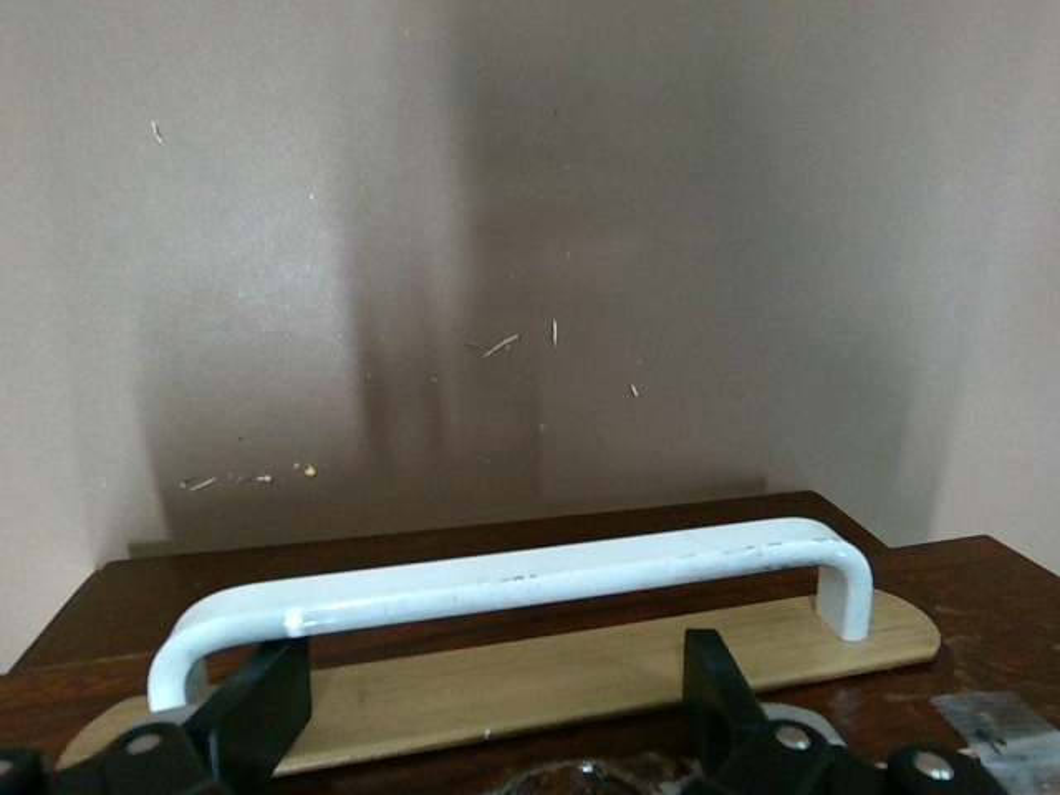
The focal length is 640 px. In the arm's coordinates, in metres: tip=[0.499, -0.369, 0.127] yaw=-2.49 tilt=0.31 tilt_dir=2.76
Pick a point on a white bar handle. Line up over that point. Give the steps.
White bar handle: at (461, 587)
Going straight down, the gripper lands at: (462, 441)
Error right in the image ≈ -0.008 m
Error up in the image ≈ 0.030 m (as if seen from straight overhead; perspective puts the point's pixel below the landing spot)
Image right, in the arm's axes = (cos(yaw), sin(yaw)) = (cos(-2.49), sin(-2.49)) = (-0.795, -0.606)
Image up, in the arm's axes = (-sin(yaw), cos(yaw)) = (0.606, -0.795)
Move = error right * image right + error up * image up = -0.008 * (-0.795, -0.606) + 0.030 * (0.606, -0.795) = (0.025, -0.019) m
New position = tip + move = (0.499, -0.369) + (0.025, -0.019) = (0.524, -0.388) m
Distance to move = sqrt(0.025^2 + (-0.019)^2) = 0.031 m
Lined up before moving (within 0.02 m)? 0.031 >= 0.02, so no
